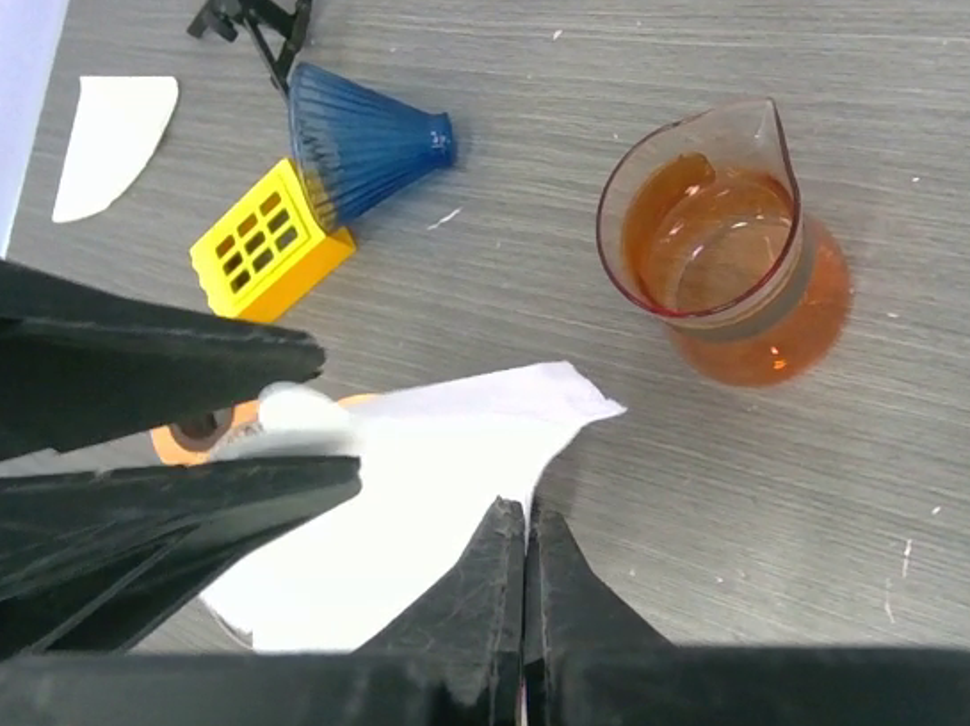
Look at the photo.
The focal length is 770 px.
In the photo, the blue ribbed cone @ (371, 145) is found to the left of the gripper.
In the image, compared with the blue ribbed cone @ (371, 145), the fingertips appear lower.
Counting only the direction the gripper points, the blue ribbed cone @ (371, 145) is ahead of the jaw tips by 31.4 cm.
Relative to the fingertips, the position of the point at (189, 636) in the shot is lower.
